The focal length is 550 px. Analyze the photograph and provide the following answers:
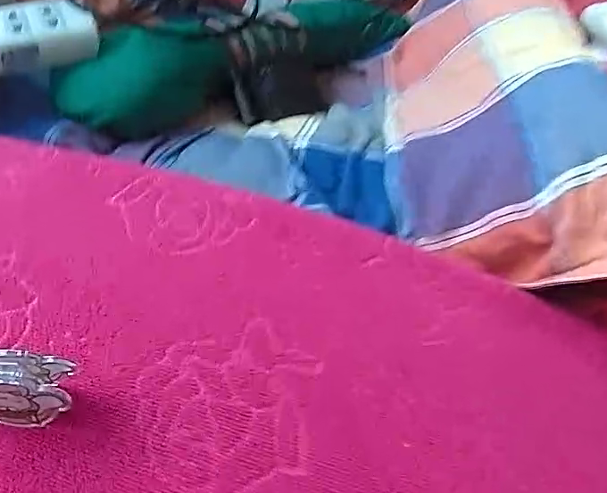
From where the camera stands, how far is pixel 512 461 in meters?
0.188

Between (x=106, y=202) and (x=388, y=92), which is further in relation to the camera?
(x=388, y=92)

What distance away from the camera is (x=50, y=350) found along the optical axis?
0.180 m

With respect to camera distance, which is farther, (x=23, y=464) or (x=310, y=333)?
(x=310, y=333)

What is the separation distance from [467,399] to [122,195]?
0.170 meters

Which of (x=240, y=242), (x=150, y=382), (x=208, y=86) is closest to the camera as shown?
(x=150, y=382)

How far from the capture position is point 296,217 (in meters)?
0.249

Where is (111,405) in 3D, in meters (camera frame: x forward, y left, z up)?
(0.171, 0.064, -0.053)

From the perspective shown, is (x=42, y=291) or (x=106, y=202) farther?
(x=106, y=202)

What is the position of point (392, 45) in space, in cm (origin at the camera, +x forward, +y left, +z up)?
(44.5, -8.3, 17.2)

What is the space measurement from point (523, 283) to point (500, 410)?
0.221ft

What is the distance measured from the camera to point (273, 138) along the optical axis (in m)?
0.344

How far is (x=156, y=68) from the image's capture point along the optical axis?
330 millimetres

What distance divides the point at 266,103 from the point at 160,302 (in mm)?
214

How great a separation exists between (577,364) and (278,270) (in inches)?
5.57

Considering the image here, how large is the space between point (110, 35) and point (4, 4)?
0.120 meters

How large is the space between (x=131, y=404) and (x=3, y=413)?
4.4cm

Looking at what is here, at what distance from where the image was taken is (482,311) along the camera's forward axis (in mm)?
233

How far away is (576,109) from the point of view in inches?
9.27

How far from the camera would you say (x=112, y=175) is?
24.9cm

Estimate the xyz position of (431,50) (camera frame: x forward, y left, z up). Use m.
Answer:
(0.382, -0.101, 0.145)

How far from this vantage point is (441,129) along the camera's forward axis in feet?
1.014

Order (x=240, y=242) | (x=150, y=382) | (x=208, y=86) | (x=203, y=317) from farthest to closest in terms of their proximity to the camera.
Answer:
(x=208, y=86) > (x=240, y=242) > (x=203, y=317) > (x=150, y=382)
